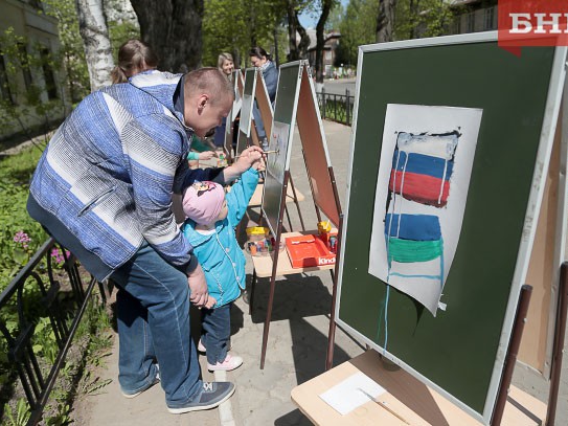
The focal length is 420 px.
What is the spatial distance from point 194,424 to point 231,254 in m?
0.97

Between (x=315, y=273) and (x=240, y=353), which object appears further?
(x=315, y=273)

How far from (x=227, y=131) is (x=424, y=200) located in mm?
6008

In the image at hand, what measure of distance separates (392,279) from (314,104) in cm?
129

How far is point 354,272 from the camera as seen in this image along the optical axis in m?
1.66

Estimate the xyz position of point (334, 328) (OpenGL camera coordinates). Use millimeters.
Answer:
(217, -497, -1809)

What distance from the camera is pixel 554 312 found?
1.21 meters

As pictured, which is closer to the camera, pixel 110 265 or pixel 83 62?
pixel 110 265

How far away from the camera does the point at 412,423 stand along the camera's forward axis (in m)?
1.43

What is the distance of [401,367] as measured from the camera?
1.60 meters

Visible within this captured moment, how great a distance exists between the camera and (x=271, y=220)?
3.09m

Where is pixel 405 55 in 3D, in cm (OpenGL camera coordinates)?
(40, 51, -136)

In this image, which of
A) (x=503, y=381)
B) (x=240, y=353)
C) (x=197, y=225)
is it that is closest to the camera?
(x=503, y=381)

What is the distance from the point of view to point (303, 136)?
2.85 m

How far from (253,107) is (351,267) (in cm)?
370

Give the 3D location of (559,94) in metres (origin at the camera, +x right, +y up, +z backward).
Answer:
(0.62, 0.27, -0.94)

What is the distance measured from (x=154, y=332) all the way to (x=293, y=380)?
1.01 meters

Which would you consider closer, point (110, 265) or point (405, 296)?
point (405, 296)

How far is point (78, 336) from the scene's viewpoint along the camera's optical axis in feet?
10.0

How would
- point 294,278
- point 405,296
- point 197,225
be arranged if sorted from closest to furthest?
1. point 405,296
2. point 197,225
3. point 294,278

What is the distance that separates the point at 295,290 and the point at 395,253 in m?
2.41

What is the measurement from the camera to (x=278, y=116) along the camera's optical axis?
9.86ft

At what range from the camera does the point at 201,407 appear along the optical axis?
94.2 inches
